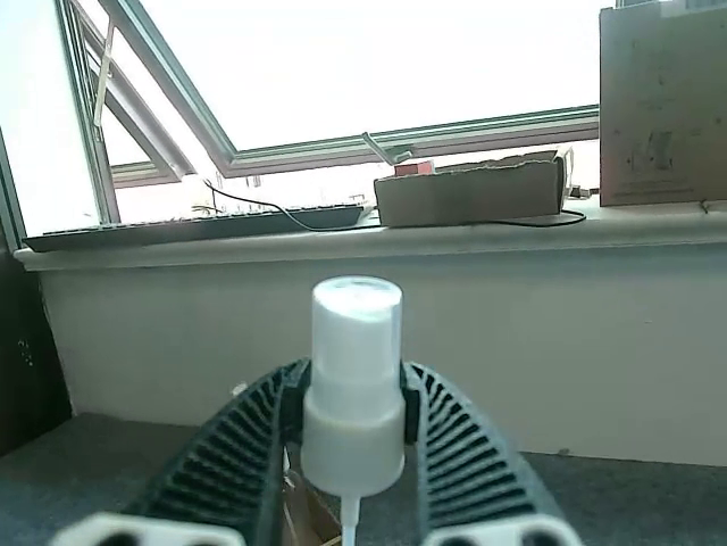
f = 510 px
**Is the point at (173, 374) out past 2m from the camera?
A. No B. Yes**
A

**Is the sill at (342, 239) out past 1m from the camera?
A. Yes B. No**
B

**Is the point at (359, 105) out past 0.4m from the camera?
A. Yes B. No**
A

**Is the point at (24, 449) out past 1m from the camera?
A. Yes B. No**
B

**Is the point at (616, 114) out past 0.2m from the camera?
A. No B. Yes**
B

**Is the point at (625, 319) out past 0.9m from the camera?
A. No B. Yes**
A

